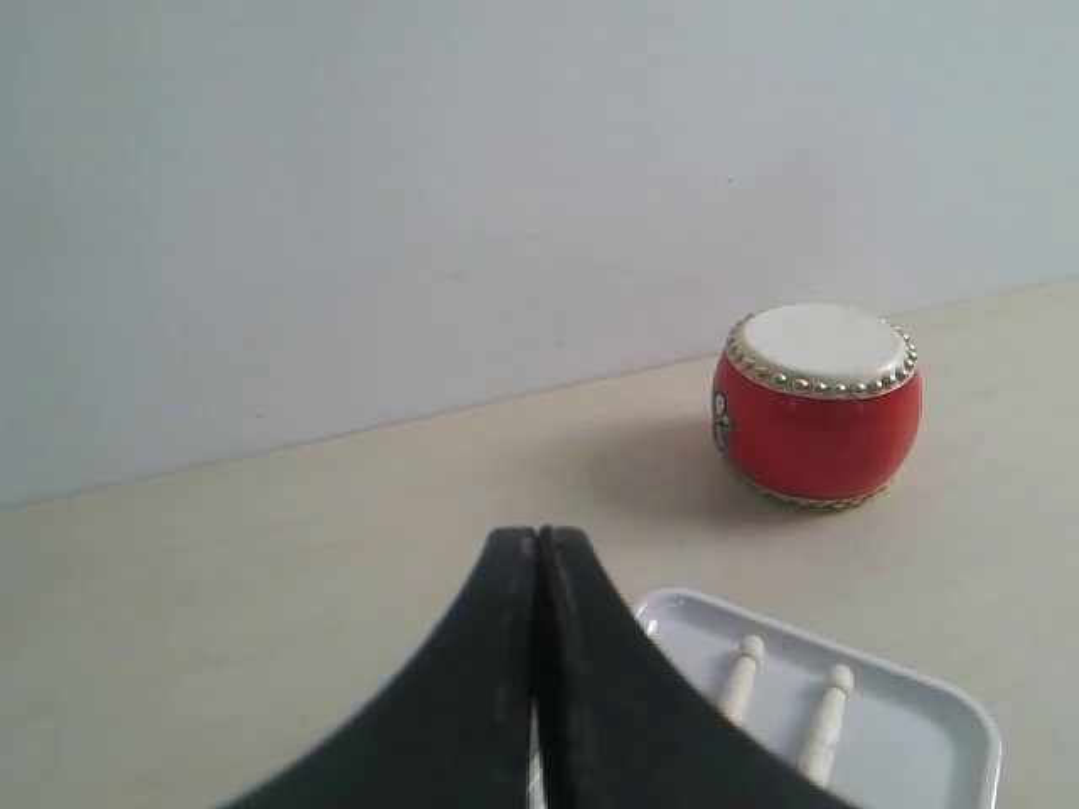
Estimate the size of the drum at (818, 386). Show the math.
Physical size: about 14.5 cm
Opposite edges: (804, 502), (828, 305)
Size in pixels = sqrt((828 - 804)^2 + (502 - 305)^2) = 198 px
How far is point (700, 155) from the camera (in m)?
0.667
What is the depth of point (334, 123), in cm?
57.0
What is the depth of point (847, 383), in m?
0.531
